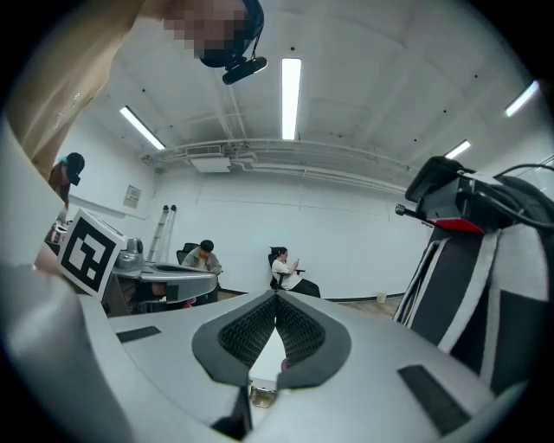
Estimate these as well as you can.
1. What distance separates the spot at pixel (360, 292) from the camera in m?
2.50 metres
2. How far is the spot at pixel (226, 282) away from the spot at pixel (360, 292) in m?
3.00 metres
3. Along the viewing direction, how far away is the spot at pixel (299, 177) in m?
3.00 metres
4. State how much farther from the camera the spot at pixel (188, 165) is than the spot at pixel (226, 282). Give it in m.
0.51 metres
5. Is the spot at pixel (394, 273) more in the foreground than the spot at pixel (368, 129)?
no
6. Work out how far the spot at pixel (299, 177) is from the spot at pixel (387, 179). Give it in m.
2.41 metres
